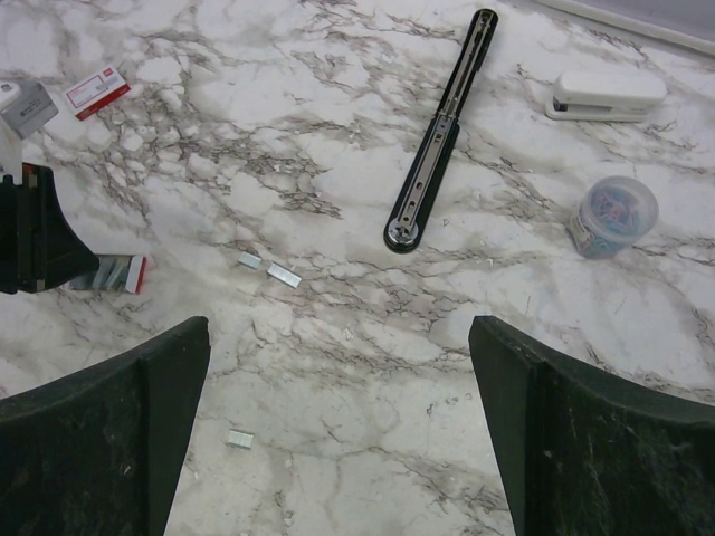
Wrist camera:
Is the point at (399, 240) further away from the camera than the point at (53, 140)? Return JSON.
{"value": false}
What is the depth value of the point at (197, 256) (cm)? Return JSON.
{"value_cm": 44.3}
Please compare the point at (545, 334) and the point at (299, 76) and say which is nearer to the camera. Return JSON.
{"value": "point at (545, 334)"}
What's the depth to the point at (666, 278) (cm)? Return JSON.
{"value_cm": 40.3}
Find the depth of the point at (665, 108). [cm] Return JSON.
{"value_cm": 45.4}
